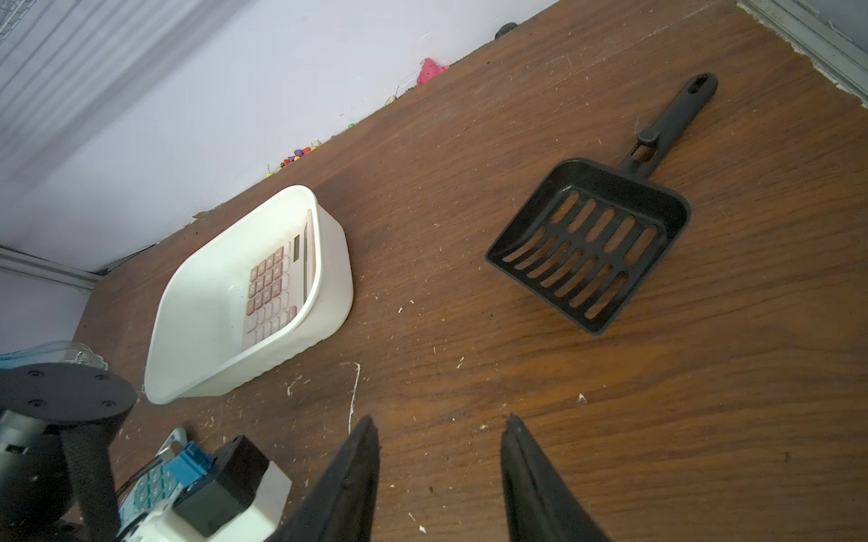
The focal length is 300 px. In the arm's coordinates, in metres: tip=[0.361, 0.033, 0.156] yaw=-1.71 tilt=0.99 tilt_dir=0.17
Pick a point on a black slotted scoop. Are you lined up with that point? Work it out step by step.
Black slotted scoop: pixel (598, 224)
Where the gripper would land if it went straight down: (526, 431)
Gap right in the picture ≈ 0.074 m
Gap up in the picture ≈ 0.140 m
Picture right, in the arm's axes = (cos(yaw), sin(yaw)) = (cos(-1.71), sin(-1.71)) = (-0.139, -0.990)
Picture up, in the arm's axes = (-sin(yaw), cos(yaw)) = (0.990, -0.139)
Move = gap right × picture right + gap up × picture up = 0.074 × (-0.139, -0.990) + 0.140 × (0.990, -0.139) = (0.128, -0.093) m
Target = tip + move = (0.361, 0.033) + (0.128, -0.093) = (0.489, -0.060) m
Distance to move = √(0.128² + (-0.093)²) = 0.158 m
Lined up (within 0.02 m)? 0.158 ≥ 0.02, so no
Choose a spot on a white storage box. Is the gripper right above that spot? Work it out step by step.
White storage box: pixel (200, 307)
Where the gripper would land if it went straight down: (526, 431)
Gap right in the picture ≈ -0.383 m
Gap up in the picture ≈ 0.124 m
Picture right, in the arm's axes = (cos(yaw), sin(yaw)) = (cos(-1.71), sin(-1.71)) = (-0.139, -0.990)
Picture up, in the arm's axes = (-sin(yaw), cos(yaw)) = (0.990, -0.139)
Move = gap right × picture right + gap up × picture up = -0.383 × (-0.139, -0.990) + 0.124 × (0.990, -0.139) = (0.176, 0.362) m
Target = tip + move = (0.361, 0.033) + (0.176, 0.362) = (0.537, 0.395) m
Distance to move = √(0.176² + 0.362²) = 0.403 m
Lined up (within 0.02 m)? 0.403 ≥ 0.02, so no
